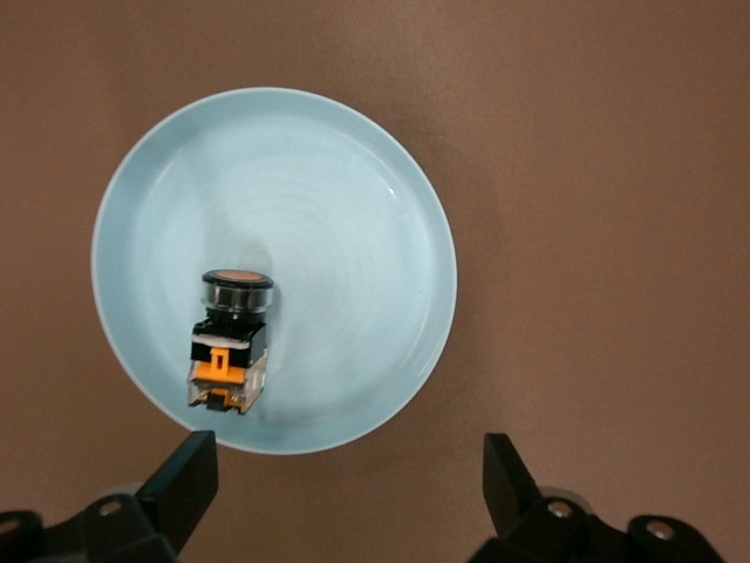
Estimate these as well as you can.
With fingers that open to 80 millimeters, is the pale blue plate near (334, 205) too wide for the gripper to close around it? Answer yes or no.
yes
From the orange switch near (231, 340) to the pale blue plate near (334, 205): what is the 3D move in camera-relative left/right, up/down and forward/back?
right 47 millimeters, up 68 millimeters and forward 20 millimeters
